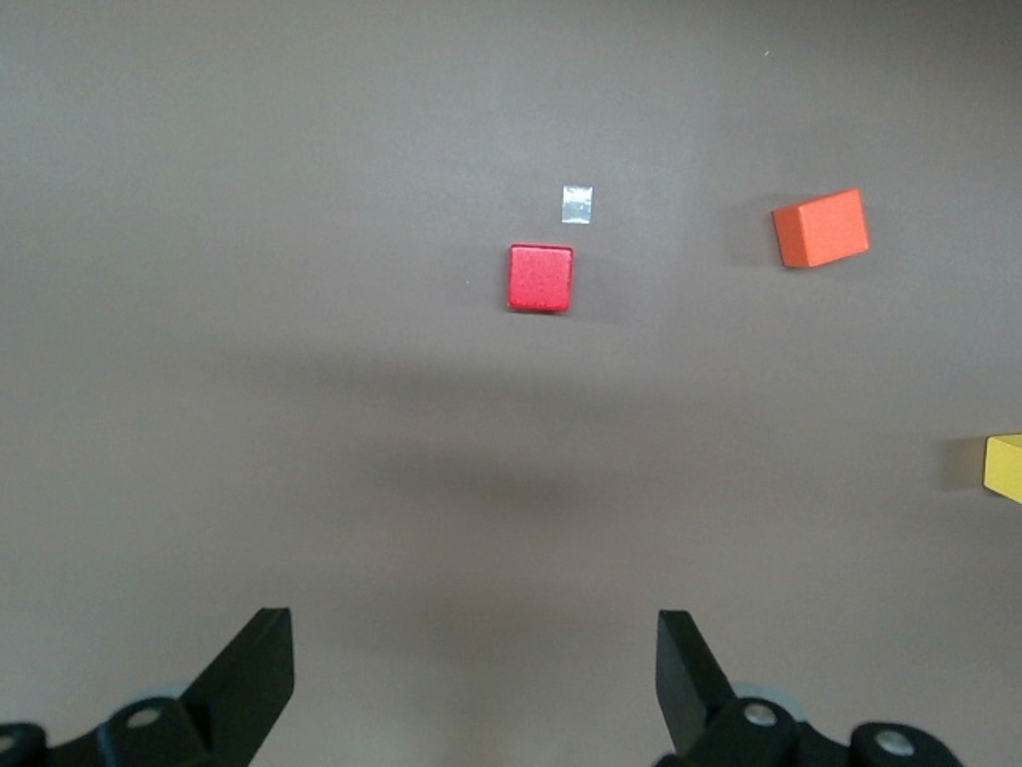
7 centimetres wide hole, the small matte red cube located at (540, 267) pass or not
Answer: yes
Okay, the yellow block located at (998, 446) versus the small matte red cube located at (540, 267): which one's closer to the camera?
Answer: the small matte red cube
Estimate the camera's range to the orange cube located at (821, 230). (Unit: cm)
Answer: 48.1 centimetres
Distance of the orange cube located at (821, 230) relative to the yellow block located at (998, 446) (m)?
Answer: 0.276 metres
